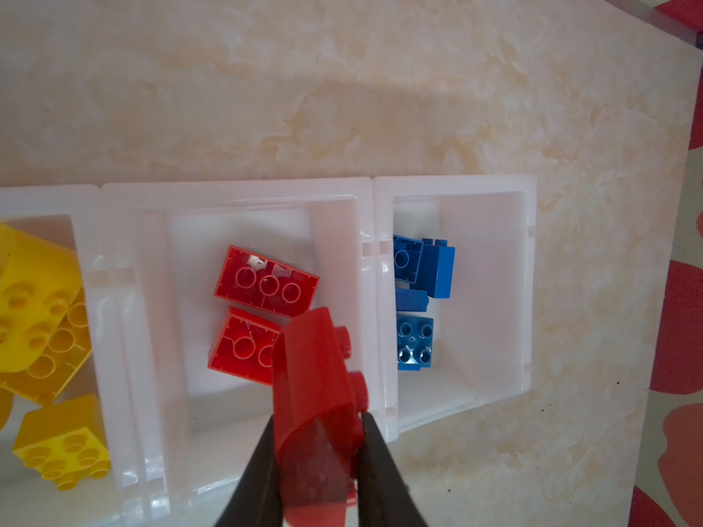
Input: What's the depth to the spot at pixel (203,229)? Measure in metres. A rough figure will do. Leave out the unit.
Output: 0.19
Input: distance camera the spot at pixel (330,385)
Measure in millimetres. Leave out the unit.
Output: 71
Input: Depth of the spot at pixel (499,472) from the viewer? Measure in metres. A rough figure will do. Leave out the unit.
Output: 0.35
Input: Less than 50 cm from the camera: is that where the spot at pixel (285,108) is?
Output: Yep
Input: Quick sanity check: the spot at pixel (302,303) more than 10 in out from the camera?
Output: Nope
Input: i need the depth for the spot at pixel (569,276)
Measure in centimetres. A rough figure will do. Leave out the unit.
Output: 36
